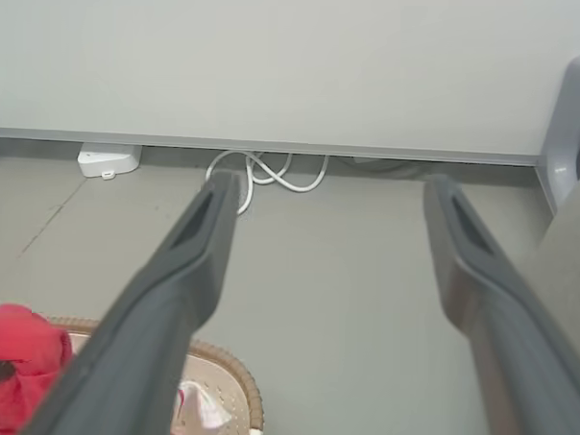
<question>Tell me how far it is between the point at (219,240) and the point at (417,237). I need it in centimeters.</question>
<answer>59.7 centimetres</answer>
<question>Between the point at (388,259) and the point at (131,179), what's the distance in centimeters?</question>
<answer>44.5 centimetres</answer>
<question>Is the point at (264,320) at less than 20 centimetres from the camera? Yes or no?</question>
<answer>no</answer>
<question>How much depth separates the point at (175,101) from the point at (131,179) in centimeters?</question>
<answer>11.5 centimetres</answer>
